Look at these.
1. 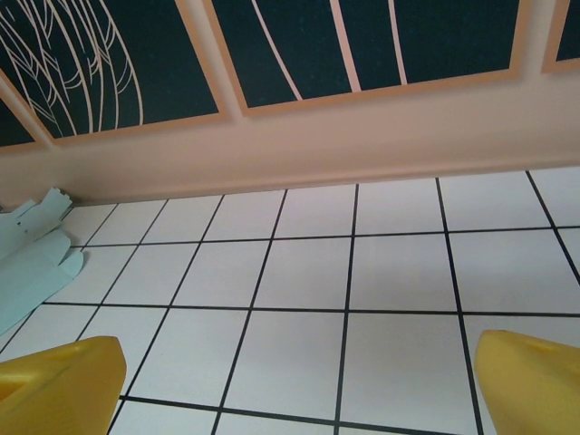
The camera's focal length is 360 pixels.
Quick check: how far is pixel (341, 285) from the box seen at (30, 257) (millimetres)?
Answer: Around 484 mm.
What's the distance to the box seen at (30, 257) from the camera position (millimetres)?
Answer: Around 545 mm.
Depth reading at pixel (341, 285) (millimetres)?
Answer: Around 367 mm.
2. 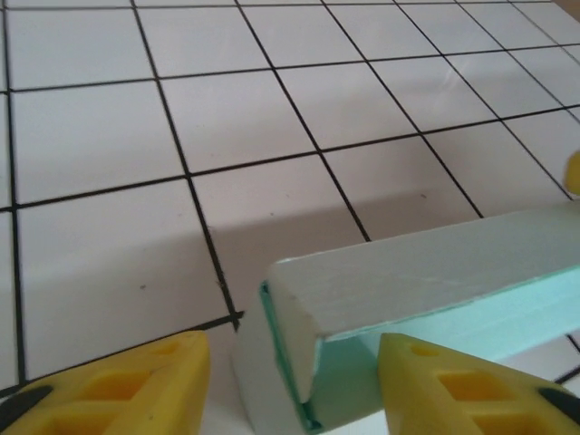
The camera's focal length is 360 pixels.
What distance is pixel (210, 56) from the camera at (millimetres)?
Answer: Around 309 mm.
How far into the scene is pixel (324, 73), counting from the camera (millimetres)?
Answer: Around 328 mm.
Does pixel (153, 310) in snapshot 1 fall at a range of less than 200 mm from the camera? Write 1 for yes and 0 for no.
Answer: 0
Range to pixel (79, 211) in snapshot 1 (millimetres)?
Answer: Around 615 mm.
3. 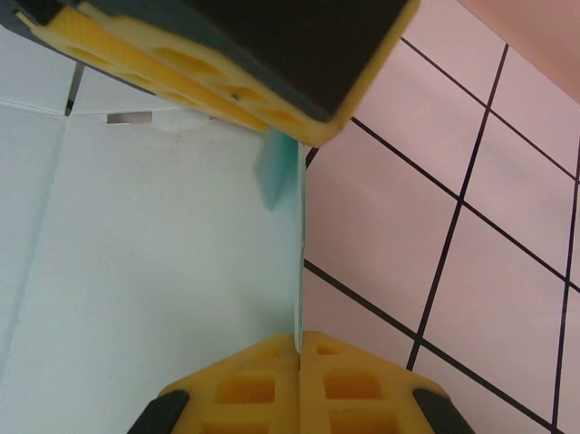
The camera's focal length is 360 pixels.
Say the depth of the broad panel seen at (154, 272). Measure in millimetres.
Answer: Around 146 mm.
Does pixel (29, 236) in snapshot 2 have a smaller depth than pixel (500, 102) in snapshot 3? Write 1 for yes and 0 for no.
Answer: 1
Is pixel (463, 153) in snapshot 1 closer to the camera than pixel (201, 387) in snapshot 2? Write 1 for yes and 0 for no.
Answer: 0
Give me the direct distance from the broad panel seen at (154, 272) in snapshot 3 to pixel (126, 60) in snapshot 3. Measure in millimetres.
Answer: Around 94 mm.
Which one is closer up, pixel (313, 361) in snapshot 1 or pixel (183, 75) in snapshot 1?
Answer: Pixel (313, 361) in snapshot 1.
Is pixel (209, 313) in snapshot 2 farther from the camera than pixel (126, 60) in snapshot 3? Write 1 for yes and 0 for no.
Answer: 1
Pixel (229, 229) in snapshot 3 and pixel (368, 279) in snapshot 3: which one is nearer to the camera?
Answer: Pixel (229, 229) in snapshot 3.
